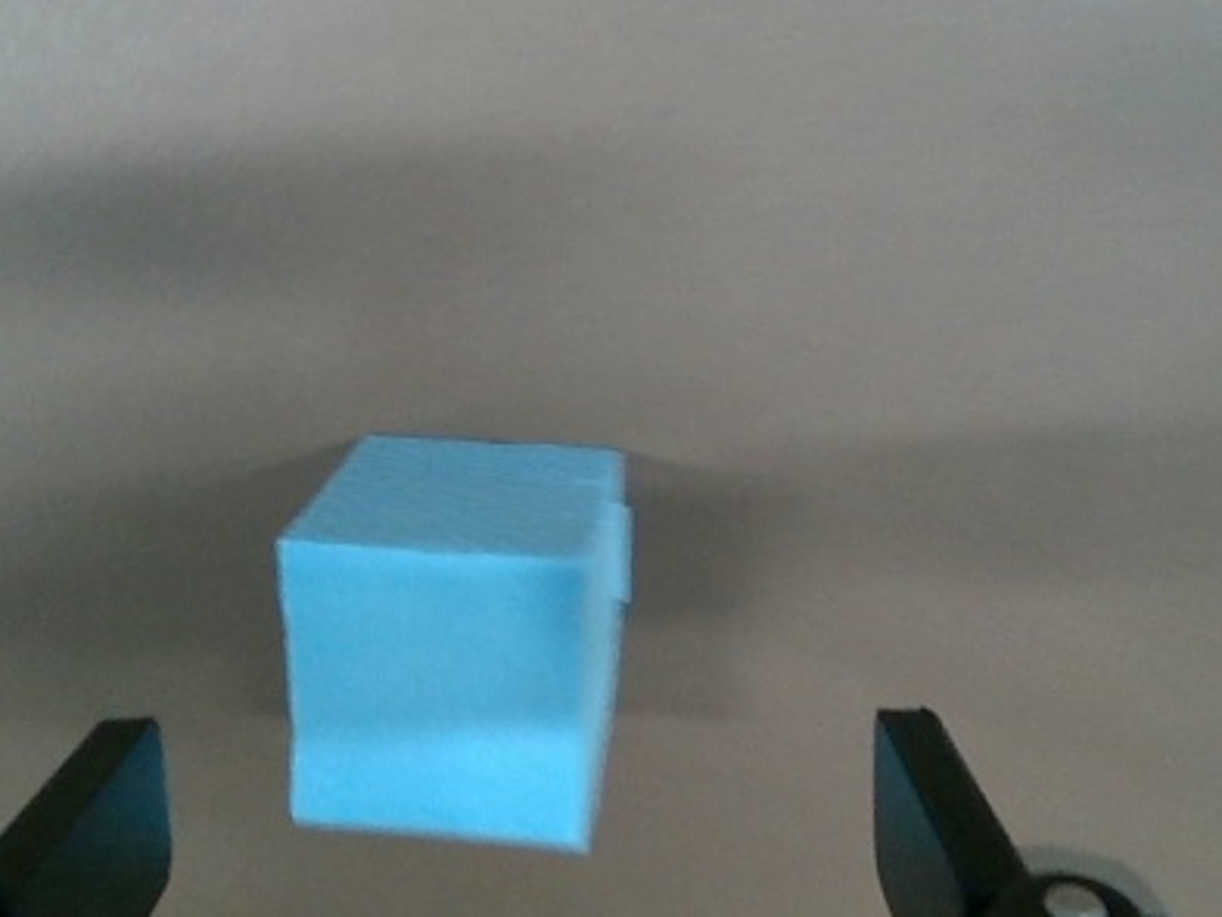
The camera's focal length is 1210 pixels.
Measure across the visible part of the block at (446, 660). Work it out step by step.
Actual size ≈ 7.8 cm
Edge pixels: (433, 833), (463, 442)
Size in pixels = √((463 − 433)² + (833 − 442)²) = 392 px
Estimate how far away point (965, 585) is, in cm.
27.2
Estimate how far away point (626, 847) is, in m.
0.296
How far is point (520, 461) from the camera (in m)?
0.258
